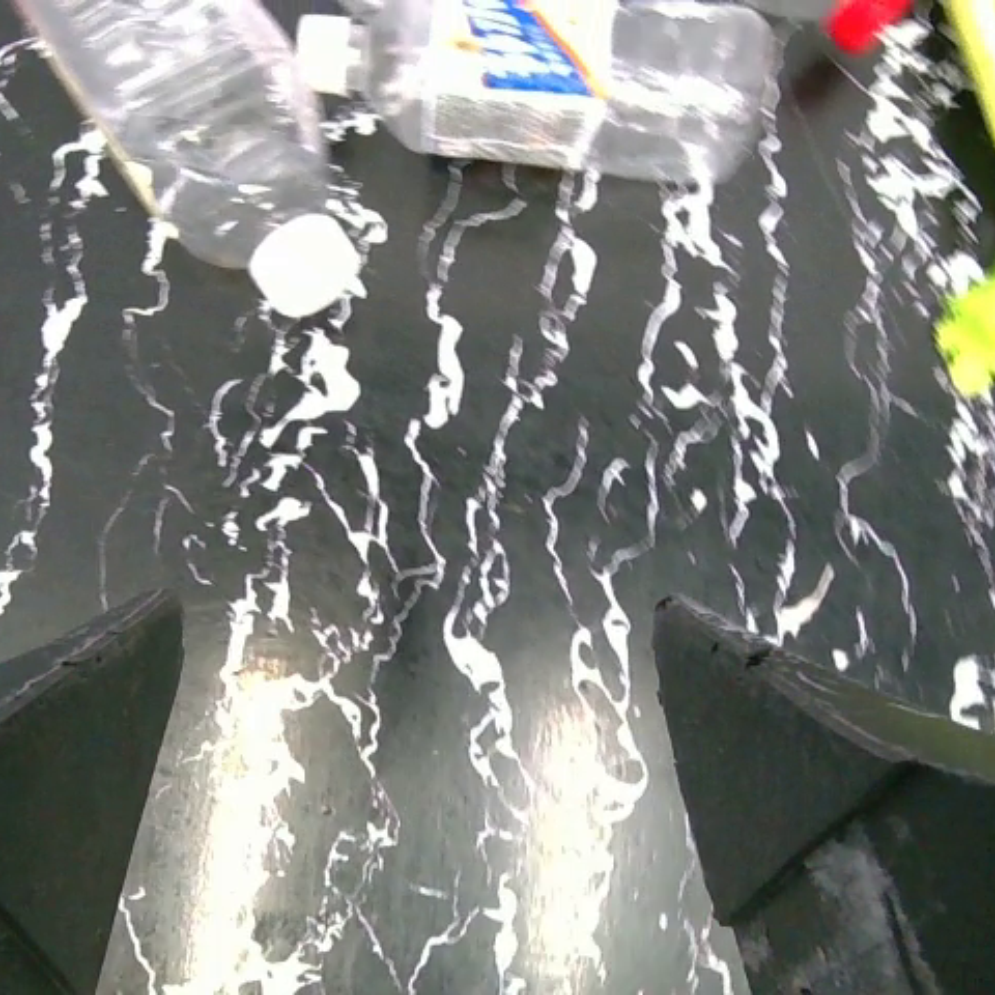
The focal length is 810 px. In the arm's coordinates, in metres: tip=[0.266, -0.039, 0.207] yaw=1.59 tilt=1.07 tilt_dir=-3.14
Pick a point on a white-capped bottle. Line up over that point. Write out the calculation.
White-capped bottle: at (204, 125)
Spot straight below the gripper: (408, 646)
Error right in the image ~ -0.079 m
Error up in the image ~ 0.191 m
Image right, in the arm's axes = (cos(yaw), sin(yaw)) = (cos(1.59), sin(1.59)) = (-0.019, 1.000)
Image up, in the arm's axes = (-sin(yaw), cos(yaw)) = (-1.000, -0.019)
Move = error right * image right + error up * image up = -0.079 * (-0.019, 1.000) + 0.191 * (-1.000, -0.019) = (-0.189, -0.083) m
Target = tip + move = (0.266, -0.039) + (-0.189, -0.083) = (0.077, -0.122) m
Distance to move = sqrt((-0.189)**2 + (-0.083)**2) = 0.206 m
Lined up to begin with (within 0.02 m)? 0.206 >= 0.02, so no
